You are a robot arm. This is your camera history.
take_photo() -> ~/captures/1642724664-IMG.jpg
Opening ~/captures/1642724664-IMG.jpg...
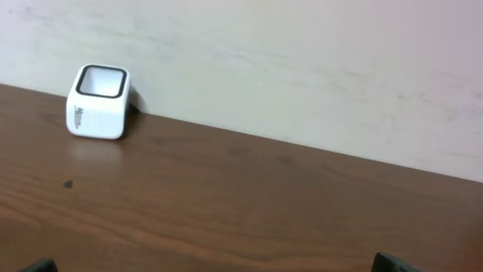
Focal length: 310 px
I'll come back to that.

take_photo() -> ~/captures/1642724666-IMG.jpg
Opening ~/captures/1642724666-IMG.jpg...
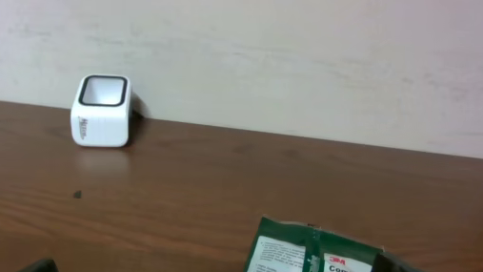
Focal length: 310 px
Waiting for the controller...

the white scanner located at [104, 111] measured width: 8.7 cm
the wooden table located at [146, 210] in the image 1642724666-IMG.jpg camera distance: 38.1 cm
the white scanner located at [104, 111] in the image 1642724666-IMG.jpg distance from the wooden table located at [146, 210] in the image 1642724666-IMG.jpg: 18.6 cm
